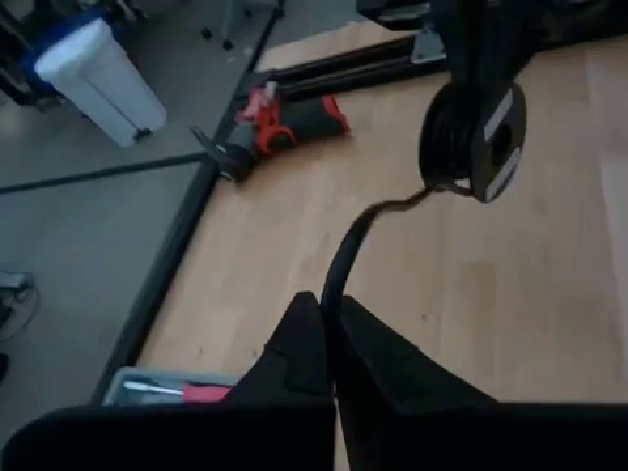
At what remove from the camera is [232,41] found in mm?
2932

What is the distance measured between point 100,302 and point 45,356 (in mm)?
335

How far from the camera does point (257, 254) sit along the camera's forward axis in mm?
524

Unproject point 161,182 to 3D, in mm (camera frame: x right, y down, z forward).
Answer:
(-831, -288, 2263)

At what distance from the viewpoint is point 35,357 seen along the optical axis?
1850 millimetres

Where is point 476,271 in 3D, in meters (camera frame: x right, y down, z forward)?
(0.150, 0.033, 0.398)

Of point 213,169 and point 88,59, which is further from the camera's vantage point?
point 88,59

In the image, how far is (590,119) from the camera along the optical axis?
1.459 ft

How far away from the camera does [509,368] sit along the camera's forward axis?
1.118ft

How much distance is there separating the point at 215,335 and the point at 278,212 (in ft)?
0.58

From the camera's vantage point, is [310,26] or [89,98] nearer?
[89,98]

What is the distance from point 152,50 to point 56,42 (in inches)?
42.03

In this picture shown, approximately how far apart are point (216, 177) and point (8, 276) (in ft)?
7.60

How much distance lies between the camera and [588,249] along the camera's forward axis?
0.37 meters

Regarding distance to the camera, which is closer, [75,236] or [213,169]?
[213,169]

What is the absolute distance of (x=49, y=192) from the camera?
2755 millimetres

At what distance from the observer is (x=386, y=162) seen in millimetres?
526
